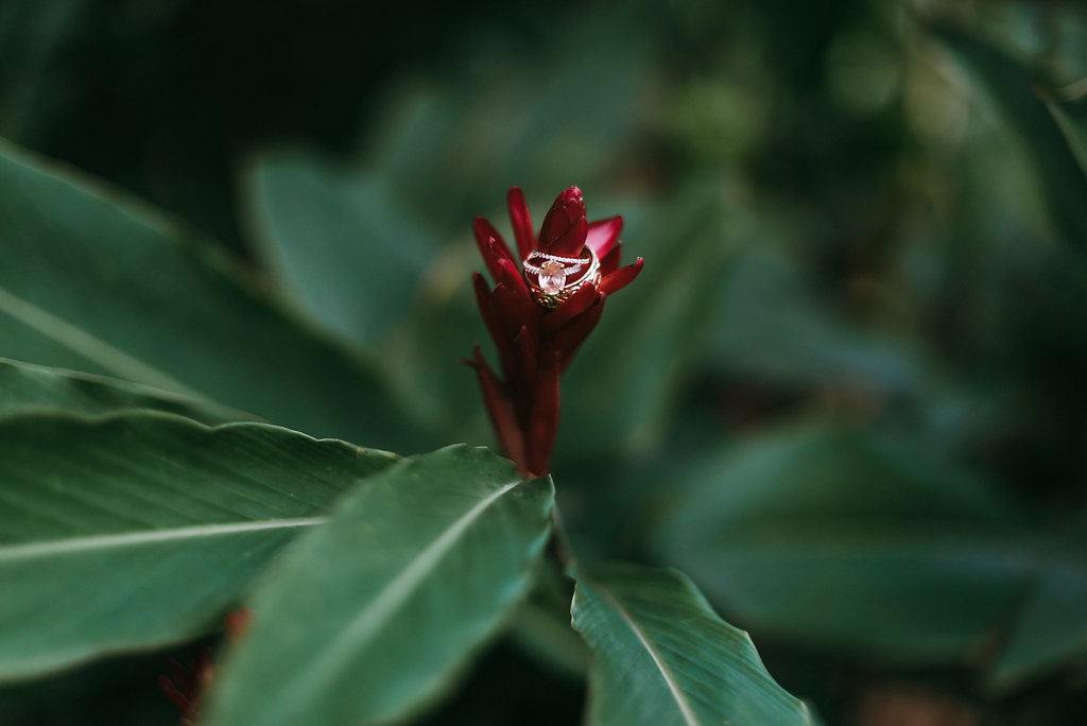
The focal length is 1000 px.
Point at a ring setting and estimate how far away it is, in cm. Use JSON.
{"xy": [558, 275], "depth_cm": 23.1}
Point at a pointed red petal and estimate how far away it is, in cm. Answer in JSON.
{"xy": [501, 413], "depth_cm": 25.9}
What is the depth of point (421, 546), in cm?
20.6
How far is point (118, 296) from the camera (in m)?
0.33
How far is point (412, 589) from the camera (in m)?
0.20
